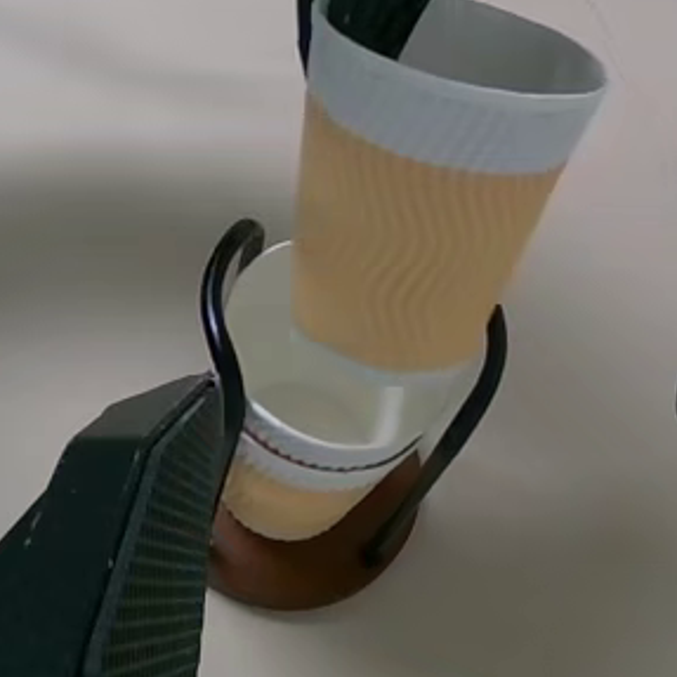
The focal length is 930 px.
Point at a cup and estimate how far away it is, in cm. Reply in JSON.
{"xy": [437, 149], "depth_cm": 19.8}
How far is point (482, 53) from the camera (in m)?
0.23
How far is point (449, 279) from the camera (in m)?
0.23
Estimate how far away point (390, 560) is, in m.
0.34
